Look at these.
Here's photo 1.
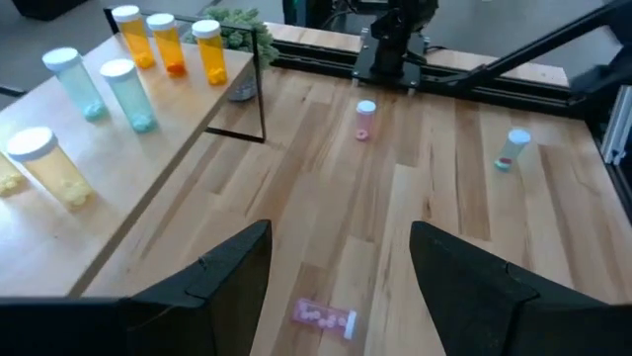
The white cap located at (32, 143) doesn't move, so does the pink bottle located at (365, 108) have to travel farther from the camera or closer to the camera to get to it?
closer
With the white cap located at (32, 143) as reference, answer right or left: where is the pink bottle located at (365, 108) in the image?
right
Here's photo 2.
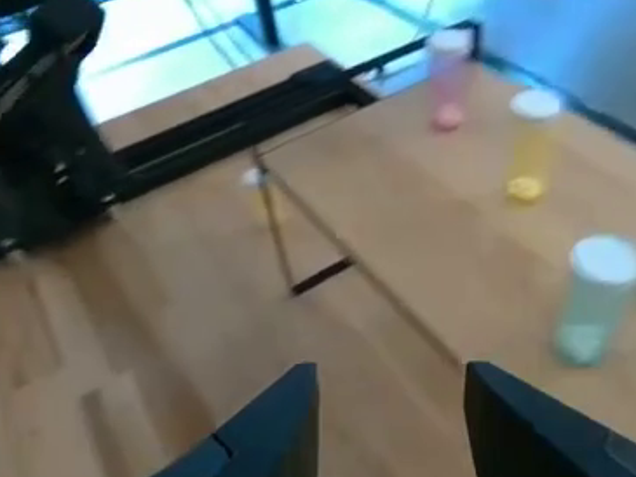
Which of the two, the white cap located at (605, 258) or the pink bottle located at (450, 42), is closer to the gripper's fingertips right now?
white cap
